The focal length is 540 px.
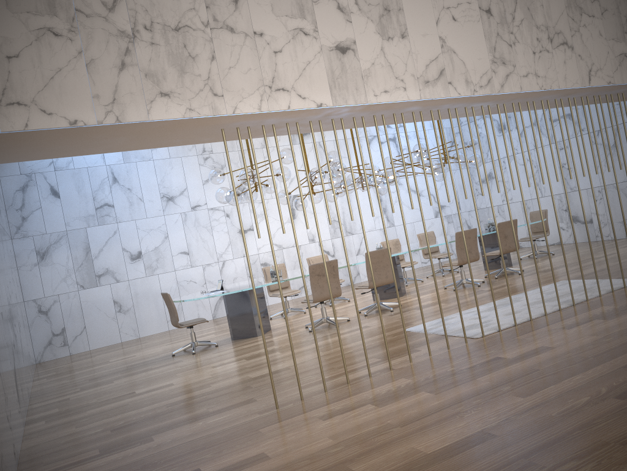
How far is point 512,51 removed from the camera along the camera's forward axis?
592cm

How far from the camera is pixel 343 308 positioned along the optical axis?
10005mm

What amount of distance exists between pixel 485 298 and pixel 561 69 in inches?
132

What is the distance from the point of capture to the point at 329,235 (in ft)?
45.3

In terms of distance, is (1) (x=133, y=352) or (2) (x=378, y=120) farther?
(1) (x=133, y=352)

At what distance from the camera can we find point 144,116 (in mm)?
4129

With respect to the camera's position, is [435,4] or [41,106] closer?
[41,106]

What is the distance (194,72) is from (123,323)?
8374mm

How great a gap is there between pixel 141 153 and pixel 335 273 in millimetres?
6009

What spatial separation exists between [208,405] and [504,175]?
1197 cm

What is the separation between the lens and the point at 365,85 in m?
5.04

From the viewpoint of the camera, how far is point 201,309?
12202mm

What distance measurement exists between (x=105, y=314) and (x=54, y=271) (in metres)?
1.33

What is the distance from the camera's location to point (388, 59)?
5.18m

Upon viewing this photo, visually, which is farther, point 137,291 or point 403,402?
point 137,291

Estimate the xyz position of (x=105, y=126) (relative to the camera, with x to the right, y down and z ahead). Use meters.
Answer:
(-1.56, -0.82, 4.05)

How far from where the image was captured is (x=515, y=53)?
19.5 ft

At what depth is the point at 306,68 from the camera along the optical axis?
478 centimetres

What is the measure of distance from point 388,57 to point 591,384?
3.30 meters

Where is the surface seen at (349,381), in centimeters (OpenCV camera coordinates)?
(34, 136, 506)

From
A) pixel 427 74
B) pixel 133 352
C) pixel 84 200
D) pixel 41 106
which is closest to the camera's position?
pixel 41 106

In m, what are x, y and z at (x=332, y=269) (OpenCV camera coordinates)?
(0.29, 0.51, 8.23)

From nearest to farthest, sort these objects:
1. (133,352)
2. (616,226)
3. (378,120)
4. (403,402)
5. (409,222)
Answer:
(403,402) → (378,120) → (133,352) → (616,226) → (409,222)
